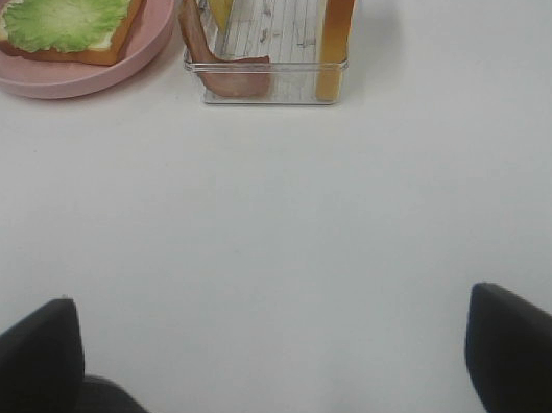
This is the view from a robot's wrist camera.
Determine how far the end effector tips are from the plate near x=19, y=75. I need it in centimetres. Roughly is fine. 44 cm.
